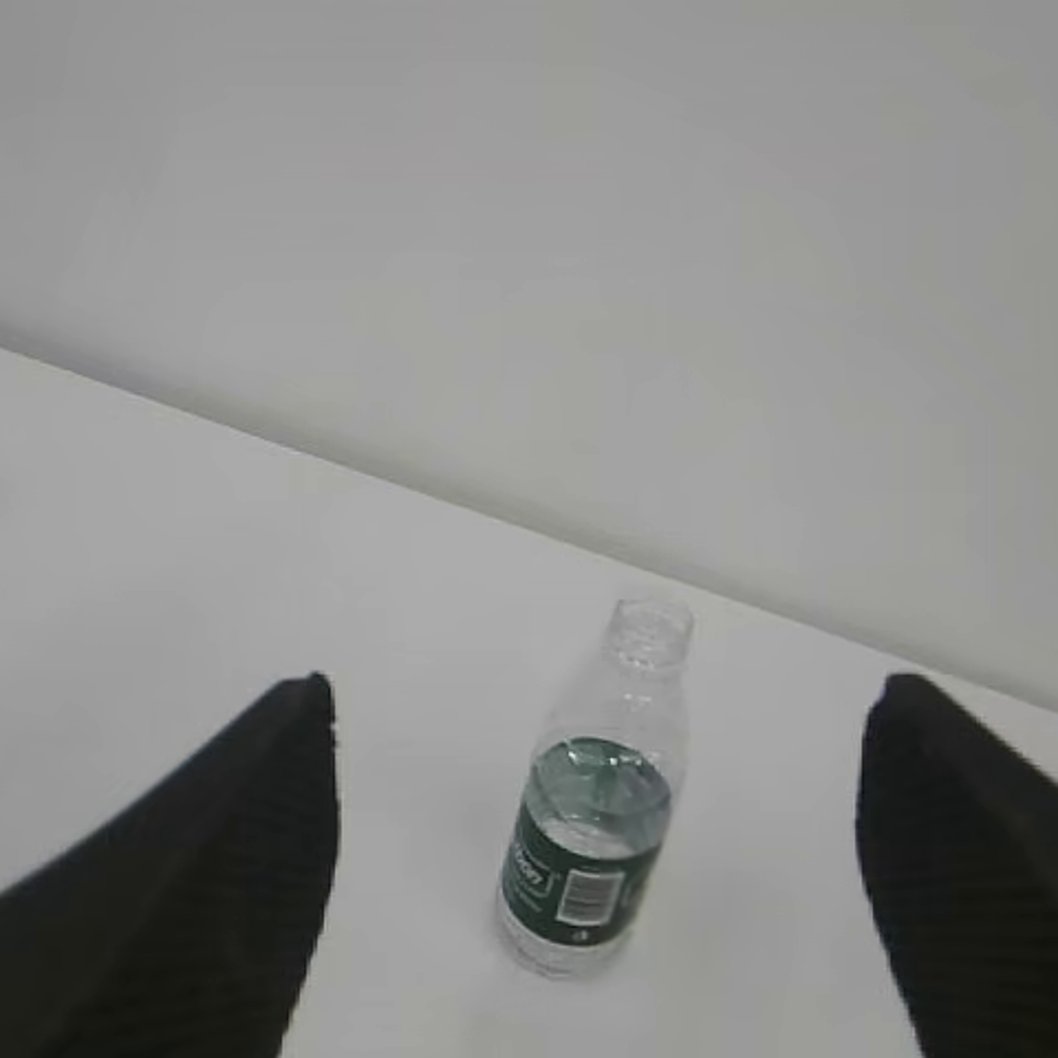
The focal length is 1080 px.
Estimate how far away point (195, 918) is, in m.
0.082
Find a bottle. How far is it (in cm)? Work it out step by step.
Location: (611, 750)
Opposite edges: (531, 762), (671, 809)
Apparent size = √((671 − 531)² + (809 − 762)²) = 148 px
Actual size ≈ 5.5 cm
Depth = focal length × actual size ÷ apparent size = 1080 × 5.5 ÷ 148 = 40.1 cm
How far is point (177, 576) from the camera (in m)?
0.609
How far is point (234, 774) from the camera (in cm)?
9.4
